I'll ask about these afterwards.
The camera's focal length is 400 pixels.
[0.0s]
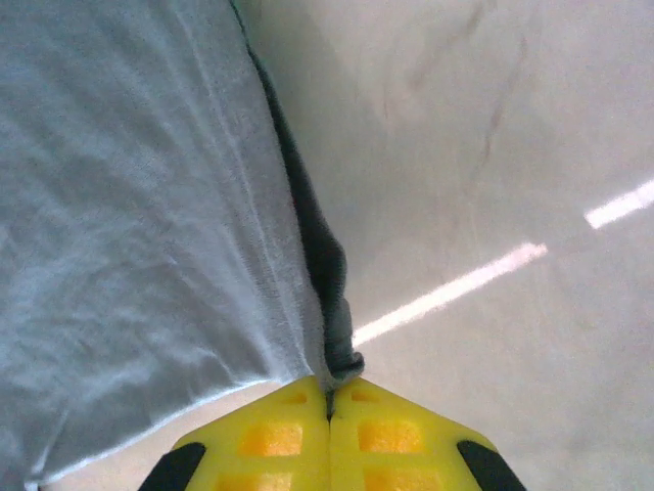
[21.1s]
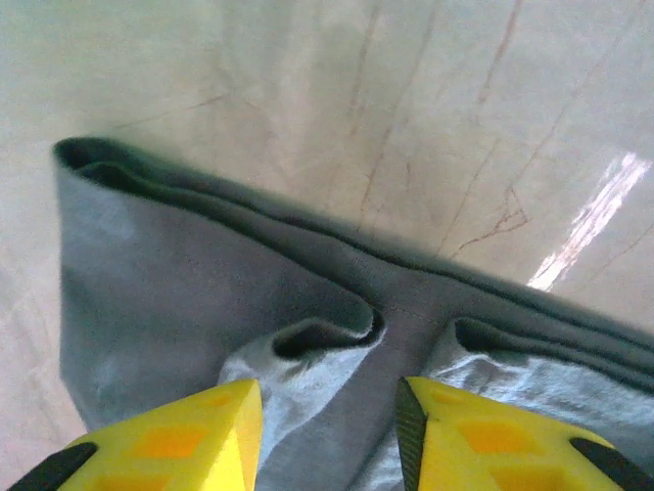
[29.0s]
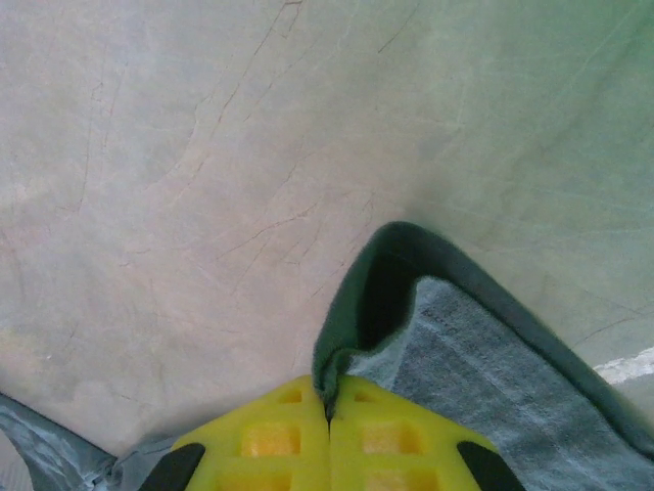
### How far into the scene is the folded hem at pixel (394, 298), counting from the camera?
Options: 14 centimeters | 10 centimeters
14 centimeters

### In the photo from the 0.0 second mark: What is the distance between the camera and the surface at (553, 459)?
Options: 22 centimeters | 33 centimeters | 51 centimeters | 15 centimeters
15 centimeters

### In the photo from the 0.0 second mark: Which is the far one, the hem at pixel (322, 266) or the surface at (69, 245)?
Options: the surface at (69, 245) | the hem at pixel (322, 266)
the surface at (69, 245)

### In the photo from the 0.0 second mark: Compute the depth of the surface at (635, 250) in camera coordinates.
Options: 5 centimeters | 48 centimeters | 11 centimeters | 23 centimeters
11 centimeters

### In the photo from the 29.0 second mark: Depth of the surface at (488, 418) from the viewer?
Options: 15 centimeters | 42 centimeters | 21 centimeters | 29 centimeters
15 centimeters

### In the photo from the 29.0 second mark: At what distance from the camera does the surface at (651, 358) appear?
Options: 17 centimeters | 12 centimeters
12 centimeters

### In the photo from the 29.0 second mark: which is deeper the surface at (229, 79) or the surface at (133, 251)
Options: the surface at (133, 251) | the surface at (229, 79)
the surface at (133, 251)

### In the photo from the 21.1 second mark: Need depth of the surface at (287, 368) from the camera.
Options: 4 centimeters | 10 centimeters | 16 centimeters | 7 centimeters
10 centimeters

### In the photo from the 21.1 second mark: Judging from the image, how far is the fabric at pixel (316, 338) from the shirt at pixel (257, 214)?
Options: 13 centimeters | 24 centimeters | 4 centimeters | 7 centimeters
4 centimeters

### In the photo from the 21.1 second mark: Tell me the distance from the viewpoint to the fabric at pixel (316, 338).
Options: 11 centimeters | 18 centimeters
11 centimeters

